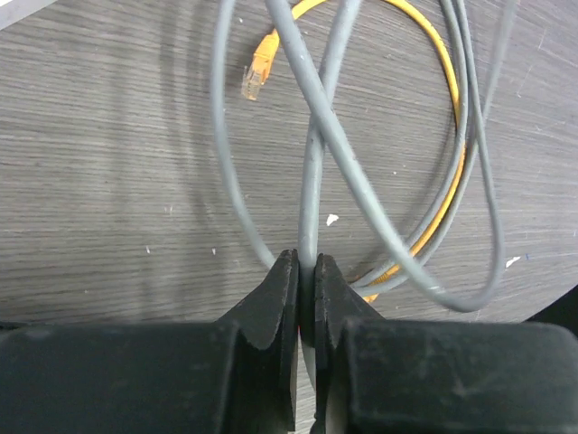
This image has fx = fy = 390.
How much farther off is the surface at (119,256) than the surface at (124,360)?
approx. 16.0 cm
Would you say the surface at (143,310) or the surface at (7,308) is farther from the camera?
the surface at (143,310)
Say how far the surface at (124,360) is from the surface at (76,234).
approx. 17.3 cm
